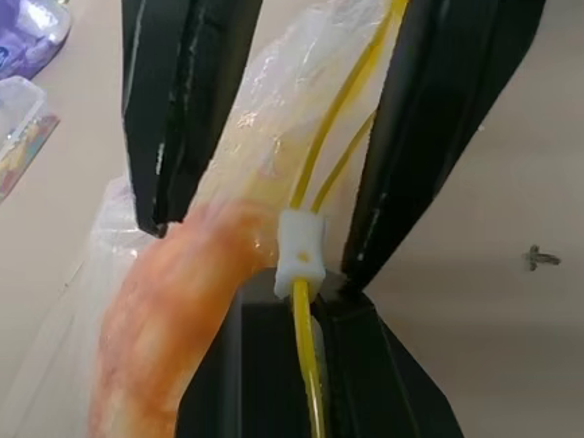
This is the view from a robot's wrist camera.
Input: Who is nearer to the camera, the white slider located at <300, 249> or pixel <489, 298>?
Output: the white slider located at <300, 249>
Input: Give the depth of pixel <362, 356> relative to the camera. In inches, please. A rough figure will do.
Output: approximately 3 in
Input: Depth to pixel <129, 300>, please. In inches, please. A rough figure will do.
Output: approximately 6 in
